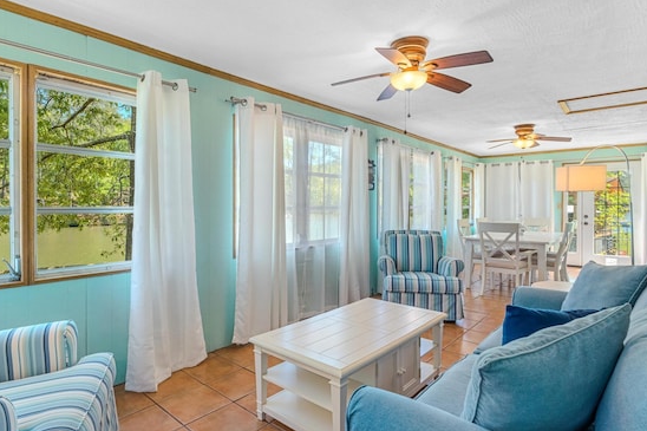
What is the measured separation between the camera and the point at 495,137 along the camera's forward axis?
5713 mm

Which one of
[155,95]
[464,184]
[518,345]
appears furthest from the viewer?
[464,184]

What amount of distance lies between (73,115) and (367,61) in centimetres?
204

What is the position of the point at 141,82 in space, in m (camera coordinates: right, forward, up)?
(-1.21, 2.34, 0.89)

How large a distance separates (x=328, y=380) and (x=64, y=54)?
2.39 metres

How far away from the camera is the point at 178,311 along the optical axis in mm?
2533

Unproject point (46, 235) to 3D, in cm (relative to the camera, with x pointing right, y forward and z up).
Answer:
(-166, 208, -12)

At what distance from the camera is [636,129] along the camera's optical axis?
16.6ft

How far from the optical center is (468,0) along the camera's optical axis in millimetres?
1918

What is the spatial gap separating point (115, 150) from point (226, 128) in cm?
89

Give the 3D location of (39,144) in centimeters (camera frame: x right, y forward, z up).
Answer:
(-166, 202, 41)

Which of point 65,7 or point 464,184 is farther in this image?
point 464,184

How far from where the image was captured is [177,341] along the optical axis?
256cm

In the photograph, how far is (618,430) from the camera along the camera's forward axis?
33.4 inches

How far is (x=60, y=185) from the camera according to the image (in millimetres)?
2139

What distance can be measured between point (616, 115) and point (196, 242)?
4775 mm

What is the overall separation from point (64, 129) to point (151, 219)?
29.6 inches

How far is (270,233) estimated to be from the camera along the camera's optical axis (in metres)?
3.15

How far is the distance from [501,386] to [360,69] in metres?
2.51

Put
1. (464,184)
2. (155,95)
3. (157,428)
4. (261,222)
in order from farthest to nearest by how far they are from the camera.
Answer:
(464,184)
(261,222)
(155,95)
(157,428)

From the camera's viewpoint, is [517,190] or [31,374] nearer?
[31,374]

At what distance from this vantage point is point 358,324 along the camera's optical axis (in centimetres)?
225

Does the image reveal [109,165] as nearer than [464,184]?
Yes
